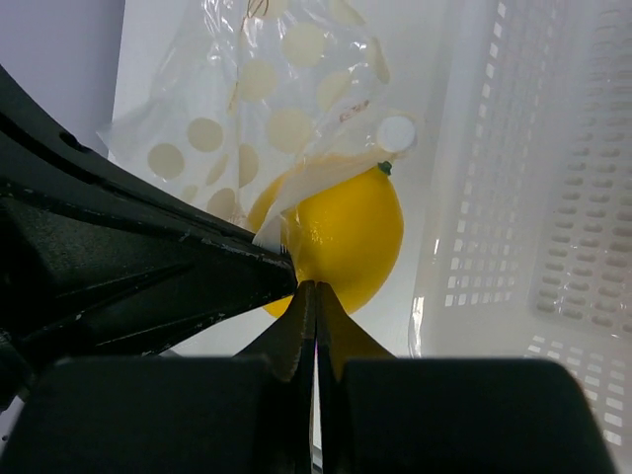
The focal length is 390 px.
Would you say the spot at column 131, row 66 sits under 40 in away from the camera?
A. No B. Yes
B.
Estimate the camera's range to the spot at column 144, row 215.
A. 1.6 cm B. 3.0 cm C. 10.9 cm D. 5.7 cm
C.
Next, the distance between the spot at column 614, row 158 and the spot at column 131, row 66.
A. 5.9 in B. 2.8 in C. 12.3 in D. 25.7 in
D.
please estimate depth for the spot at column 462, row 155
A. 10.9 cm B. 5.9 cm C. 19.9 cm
C.
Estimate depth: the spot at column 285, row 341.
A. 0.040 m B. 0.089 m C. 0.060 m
B.
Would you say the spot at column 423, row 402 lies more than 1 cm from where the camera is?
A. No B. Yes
B.
